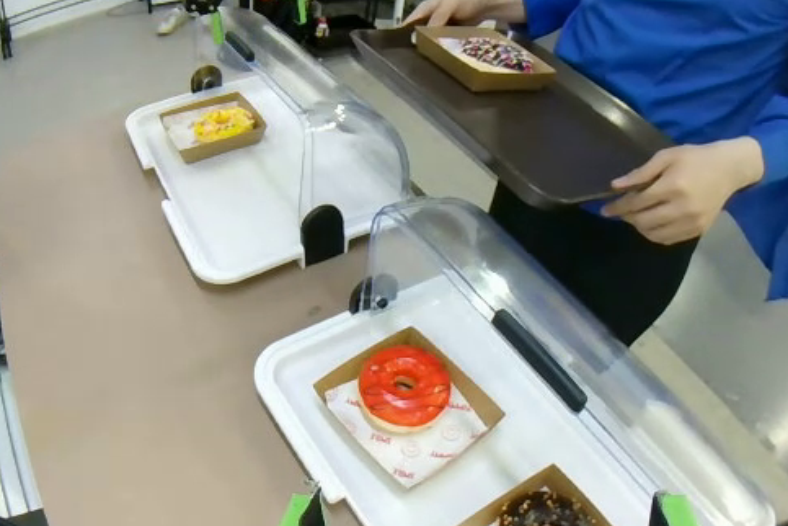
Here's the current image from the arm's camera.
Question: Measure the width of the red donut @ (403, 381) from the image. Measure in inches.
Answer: about 3.4 in

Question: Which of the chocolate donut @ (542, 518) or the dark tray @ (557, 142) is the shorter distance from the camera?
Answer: the chocolate donut

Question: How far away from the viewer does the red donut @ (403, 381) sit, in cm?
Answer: about 57.0 cm

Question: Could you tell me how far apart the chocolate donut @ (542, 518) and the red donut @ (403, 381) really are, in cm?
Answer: about 18.6 cm

